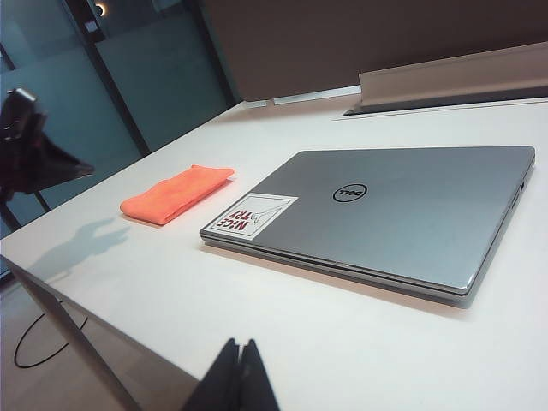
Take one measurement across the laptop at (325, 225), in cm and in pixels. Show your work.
Real size ≈ 32.8 cm
Opposite edges: (206, 225), (504, 225)
Size in the image = 504 - 206 = 298 px
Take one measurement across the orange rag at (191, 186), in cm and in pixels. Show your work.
Real size ≈ 17.6 cm
Opposite edges: (134, 218), (227, 168)
Size in the image = sqrt((227 - 134)^2 + (218 - 168)^2) = 106 px
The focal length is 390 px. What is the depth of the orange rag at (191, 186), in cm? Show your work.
Depth = focal length * real size / size in the image = 390 * 17.6 / 106 = 64.8 cm
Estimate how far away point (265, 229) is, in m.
0.44
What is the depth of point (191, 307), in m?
0.39
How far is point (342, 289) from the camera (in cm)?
34.3
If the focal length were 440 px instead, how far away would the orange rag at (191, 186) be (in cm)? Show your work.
Depth = focal length * real size / size in the image = 440 * 17.6 / 106 = 73.1 cm
